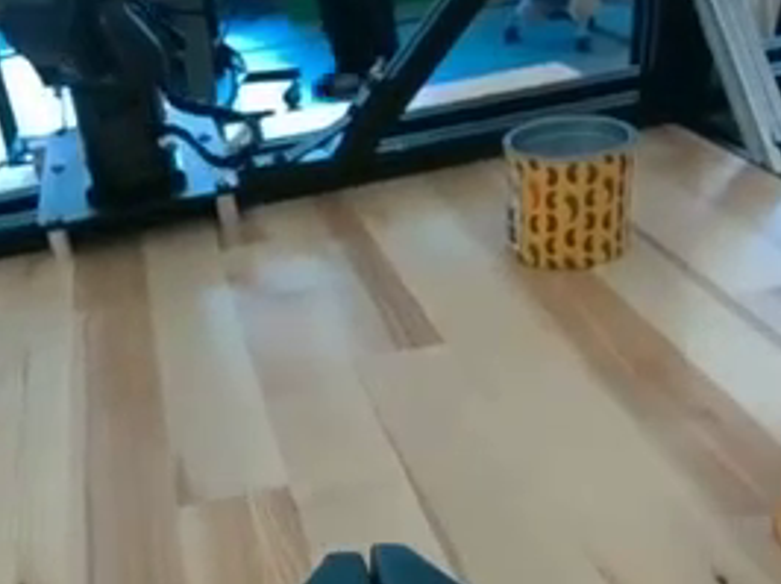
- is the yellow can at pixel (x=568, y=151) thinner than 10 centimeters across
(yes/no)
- yes
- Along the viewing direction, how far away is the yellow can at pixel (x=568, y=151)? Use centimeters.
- 47.2 centimeters
